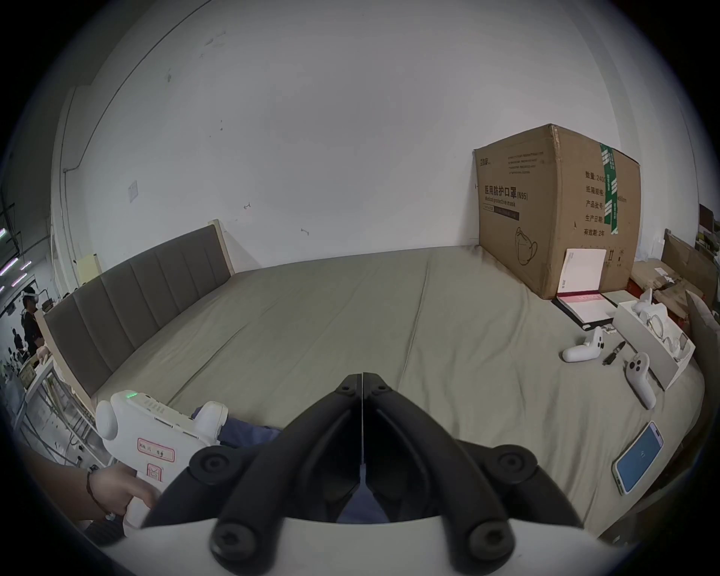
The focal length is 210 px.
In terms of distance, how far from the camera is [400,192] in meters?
0.967

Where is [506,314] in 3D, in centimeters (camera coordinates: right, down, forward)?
(37.2, 6.6, 45.8)

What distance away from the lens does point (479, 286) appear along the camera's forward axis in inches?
23.70

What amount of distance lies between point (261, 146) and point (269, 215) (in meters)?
0.406

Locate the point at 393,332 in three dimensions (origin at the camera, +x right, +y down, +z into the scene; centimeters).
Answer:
(7.8, 10.2, 47.7)

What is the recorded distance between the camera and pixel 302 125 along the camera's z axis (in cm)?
85.6

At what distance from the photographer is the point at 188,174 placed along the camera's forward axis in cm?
99.9

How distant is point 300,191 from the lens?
1.016m

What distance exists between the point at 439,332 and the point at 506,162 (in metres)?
0.667

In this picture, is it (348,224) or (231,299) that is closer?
(231,299)

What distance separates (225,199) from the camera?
1.068 meters

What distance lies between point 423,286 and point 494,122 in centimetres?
96.5

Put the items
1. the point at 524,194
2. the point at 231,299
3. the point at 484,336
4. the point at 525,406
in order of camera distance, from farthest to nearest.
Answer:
the point at 231,299 → the point at 524,194 → the point at 484,336 → the point at 525,406

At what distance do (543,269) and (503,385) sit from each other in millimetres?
411

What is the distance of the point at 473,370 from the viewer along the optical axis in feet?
1.096

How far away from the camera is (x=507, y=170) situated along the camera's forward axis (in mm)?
571

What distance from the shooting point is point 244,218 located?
43.73 inches

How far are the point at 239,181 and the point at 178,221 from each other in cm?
67.4

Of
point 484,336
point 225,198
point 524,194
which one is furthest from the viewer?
point 225,198

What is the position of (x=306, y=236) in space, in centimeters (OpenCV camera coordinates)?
(-29.0, -28.4, 112.3)

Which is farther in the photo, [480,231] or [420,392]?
[480,231]

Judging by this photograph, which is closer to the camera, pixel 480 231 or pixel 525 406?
pixel 525 406

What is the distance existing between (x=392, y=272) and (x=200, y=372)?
2.350ft
